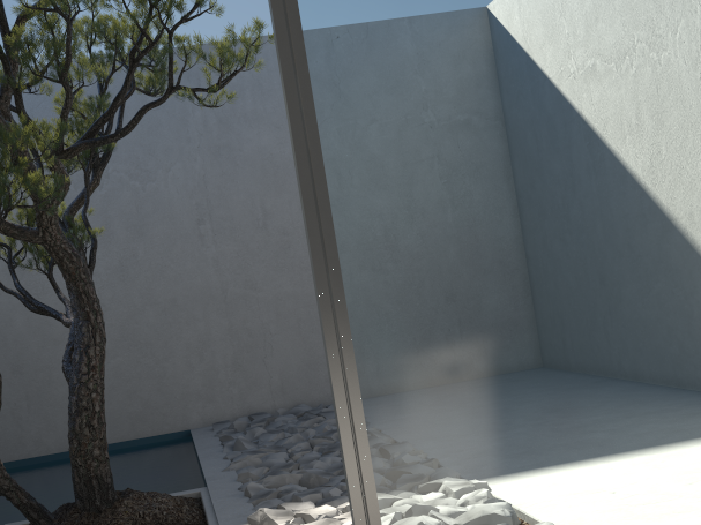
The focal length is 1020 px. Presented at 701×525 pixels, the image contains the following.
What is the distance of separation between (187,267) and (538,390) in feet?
19.3

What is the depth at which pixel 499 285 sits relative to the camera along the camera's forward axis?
1.65 m

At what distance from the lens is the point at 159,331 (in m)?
7.29

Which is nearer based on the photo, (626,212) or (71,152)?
(626,212)

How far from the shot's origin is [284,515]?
403cm

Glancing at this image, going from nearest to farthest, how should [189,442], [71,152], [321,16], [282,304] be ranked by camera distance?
[321,16], [71,152], [189,442], [282,304]

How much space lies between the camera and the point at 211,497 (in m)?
4.70

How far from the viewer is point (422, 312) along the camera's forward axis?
63.8 inches

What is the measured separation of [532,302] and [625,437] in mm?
268

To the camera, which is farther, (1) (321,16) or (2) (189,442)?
(2) (189,442)

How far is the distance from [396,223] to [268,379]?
592cm

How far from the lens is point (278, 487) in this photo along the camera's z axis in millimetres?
4705

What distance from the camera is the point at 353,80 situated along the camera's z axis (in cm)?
162

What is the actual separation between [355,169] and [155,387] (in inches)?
233

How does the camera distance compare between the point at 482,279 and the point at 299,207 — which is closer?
the point at 482,279

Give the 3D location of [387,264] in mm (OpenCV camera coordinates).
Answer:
(57, 4, 1613)

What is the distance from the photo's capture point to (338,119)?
1.61m

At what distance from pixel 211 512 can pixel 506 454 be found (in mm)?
3016

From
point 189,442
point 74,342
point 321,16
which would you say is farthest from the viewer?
point 189,442

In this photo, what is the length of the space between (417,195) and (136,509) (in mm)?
3125

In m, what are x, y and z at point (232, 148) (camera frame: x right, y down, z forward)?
(-0.86, -0.83, 7.45)

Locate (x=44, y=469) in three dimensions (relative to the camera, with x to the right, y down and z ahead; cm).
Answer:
(-208, 140, 677)

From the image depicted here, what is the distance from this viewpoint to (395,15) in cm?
163
